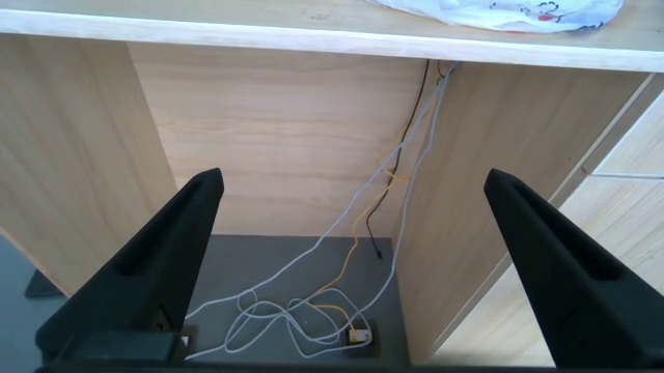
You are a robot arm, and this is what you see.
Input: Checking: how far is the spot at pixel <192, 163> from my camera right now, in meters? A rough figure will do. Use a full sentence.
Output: Relative to the camera, the spot at pixel <192, 163> sits at a depth of 1.04 m.
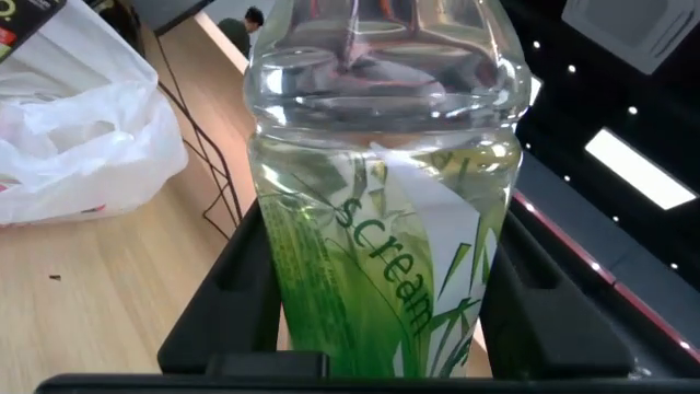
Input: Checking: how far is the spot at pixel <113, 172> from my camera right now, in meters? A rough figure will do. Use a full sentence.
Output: Relative to the camera, the spot at pixel <113, 172> sits at a depth of 0.22 m.
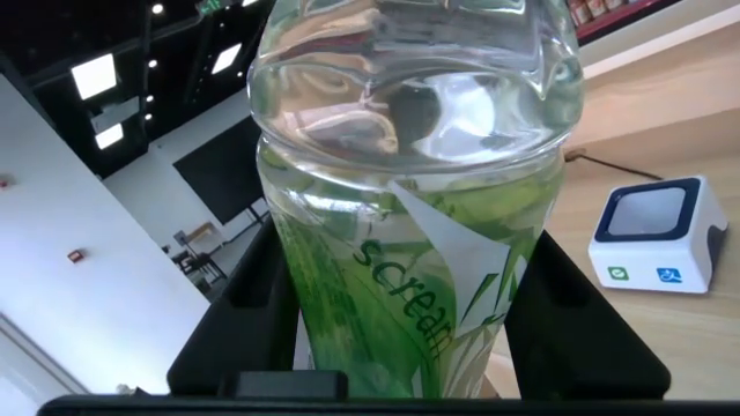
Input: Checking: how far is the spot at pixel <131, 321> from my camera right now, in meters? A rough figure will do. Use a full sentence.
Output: Relative to the camera, the spot at pixel <131, 321> sits at a depth of 2.86 m.
